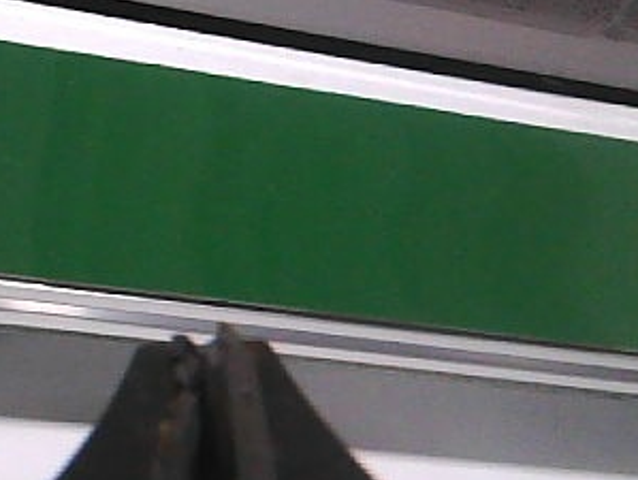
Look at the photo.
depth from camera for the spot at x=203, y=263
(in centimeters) 38.1 cm
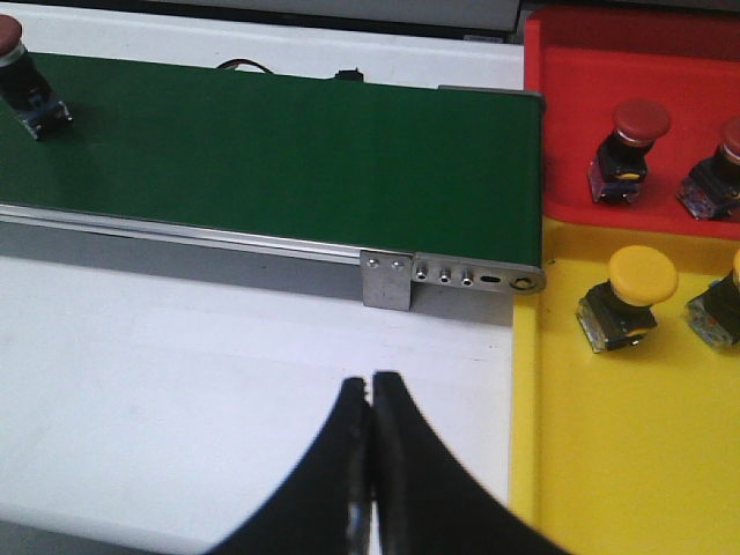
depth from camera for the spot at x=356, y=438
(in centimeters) 8.7 cm
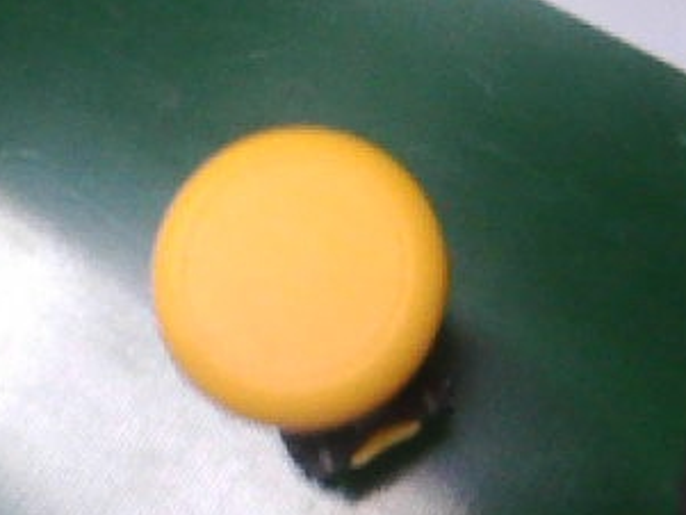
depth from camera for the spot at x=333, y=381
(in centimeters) 14.1 cm
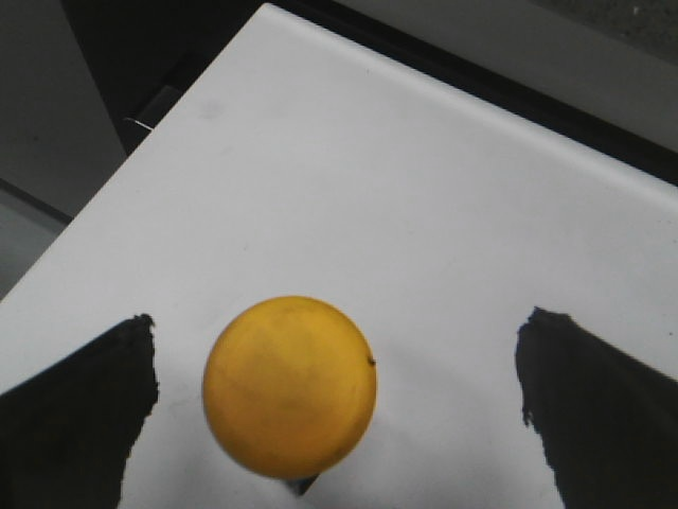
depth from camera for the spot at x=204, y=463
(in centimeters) 17.1 cm
